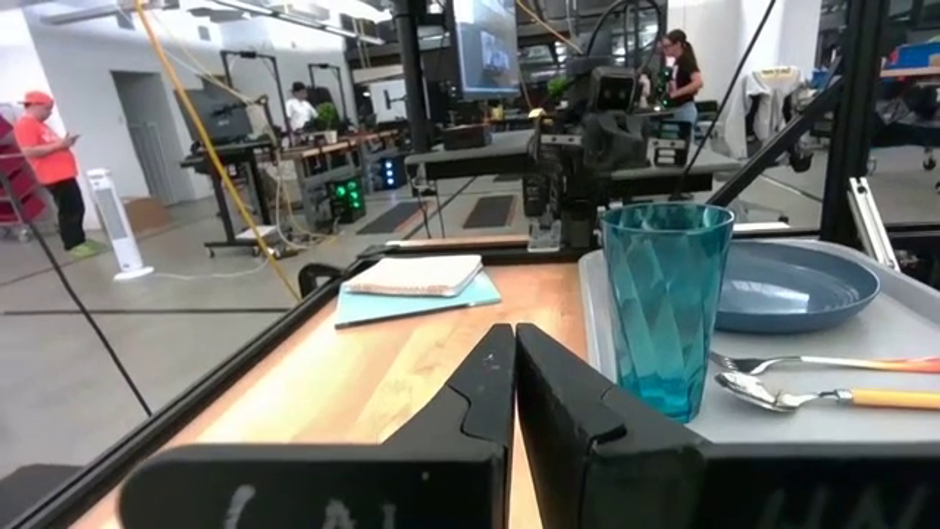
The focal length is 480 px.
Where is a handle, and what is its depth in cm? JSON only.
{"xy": [867, 397], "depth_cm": 35.6}
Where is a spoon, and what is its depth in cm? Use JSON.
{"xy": [739, 382], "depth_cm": 37.8}
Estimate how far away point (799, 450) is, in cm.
3.5
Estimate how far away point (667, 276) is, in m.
0.33
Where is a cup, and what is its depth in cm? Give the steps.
Location: (667, 237)
Edge pixels: (610, 298), (714, 317)
Size in the image = √((714 - 610)² + (317 - 298)²) = 106 px
Physical size ≈ 7.2 cm
Depth = focal length × physical size / size in the image = 480 × 7.2 / 106 = 32.6 cm
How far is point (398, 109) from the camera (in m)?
5.54
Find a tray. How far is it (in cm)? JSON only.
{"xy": [892, 331], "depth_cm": 45.0}
